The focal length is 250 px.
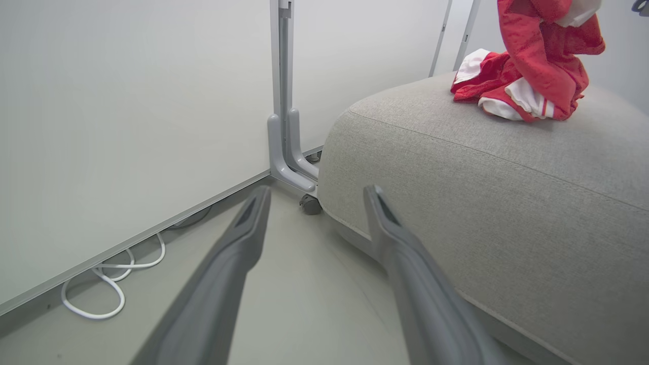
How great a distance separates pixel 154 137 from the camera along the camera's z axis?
1.495ft

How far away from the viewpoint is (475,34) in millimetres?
1206

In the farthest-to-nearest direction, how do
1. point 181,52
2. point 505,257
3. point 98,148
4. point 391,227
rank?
point 181,52 → point 98,148 → point 505,257 → point 391,227

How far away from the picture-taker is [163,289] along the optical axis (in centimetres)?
48.4

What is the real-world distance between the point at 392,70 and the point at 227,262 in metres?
1.135

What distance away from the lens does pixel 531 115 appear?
0.330 m

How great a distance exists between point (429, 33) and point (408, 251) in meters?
1.390

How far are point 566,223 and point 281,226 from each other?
1.811ft

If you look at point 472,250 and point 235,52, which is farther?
point 235,52

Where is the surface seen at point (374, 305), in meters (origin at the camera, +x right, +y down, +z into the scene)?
(0.099, 0.259, 0.484)

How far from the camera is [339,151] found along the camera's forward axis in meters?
0.457

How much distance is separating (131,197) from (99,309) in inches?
8.56

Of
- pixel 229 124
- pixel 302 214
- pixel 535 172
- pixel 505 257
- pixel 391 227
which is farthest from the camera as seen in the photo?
pixel 302 214

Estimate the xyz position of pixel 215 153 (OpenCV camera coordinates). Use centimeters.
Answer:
(-25.4, -5.0, 57.5)

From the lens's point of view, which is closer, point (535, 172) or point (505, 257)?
point (535, 172)

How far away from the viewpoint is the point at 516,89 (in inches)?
12.86

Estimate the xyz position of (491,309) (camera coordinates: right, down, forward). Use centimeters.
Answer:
(24.4, 19.7, 35.2)

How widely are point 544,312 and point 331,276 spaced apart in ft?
1.173

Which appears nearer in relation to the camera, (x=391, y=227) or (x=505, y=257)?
(x=391, y=227)

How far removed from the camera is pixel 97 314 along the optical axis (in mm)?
432

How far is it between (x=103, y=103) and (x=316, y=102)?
53.7 cm

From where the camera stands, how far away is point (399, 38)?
3.234 ft

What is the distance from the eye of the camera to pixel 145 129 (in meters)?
0.439
